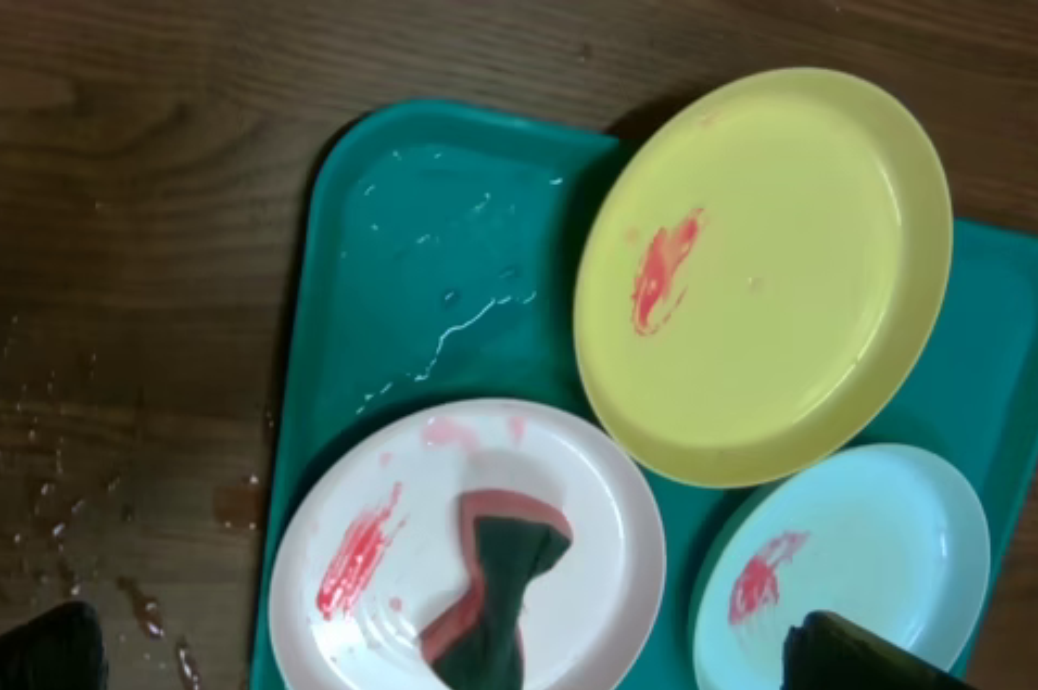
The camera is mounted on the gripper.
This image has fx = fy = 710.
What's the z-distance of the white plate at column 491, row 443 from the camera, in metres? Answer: 0.324 m
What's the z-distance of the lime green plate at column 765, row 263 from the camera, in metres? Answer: 0.326 m
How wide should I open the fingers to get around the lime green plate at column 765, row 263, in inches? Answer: 7.2 in
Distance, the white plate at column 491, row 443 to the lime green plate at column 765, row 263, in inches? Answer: 6.0 in
